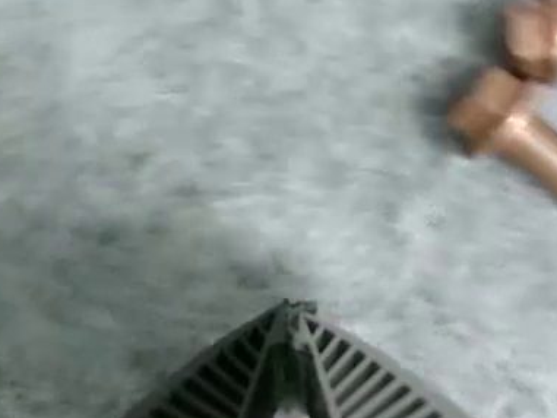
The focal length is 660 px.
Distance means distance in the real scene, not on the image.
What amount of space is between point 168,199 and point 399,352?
55 mm

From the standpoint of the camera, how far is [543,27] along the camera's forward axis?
120 millimetres

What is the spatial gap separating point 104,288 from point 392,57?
73 mm

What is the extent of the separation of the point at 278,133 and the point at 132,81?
0.100ft

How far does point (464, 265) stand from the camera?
129mm

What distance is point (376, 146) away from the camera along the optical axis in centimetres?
13.1

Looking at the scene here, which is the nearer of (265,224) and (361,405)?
(361,405)

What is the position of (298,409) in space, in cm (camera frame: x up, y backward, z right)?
(-3.9, -12.6, 0.4)

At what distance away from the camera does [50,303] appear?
13.1cm

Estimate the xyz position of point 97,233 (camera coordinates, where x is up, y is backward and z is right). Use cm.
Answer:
(-0.5, -13.2, -3.5)

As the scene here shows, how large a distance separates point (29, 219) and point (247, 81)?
0.050m

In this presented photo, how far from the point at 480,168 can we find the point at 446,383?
0.043 metres

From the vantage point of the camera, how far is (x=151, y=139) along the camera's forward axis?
0.435 feet

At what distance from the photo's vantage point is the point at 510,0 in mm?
132

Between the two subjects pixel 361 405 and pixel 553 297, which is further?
pixel 553 297

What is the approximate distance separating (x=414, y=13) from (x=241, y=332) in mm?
72

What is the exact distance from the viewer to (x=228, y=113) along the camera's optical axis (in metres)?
0.132

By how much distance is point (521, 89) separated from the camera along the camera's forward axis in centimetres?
11.9

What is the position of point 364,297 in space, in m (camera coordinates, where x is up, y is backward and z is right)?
(-0.018, -0.129, 0.017)

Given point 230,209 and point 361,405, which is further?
point 230,209

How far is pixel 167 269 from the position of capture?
0.429 ft
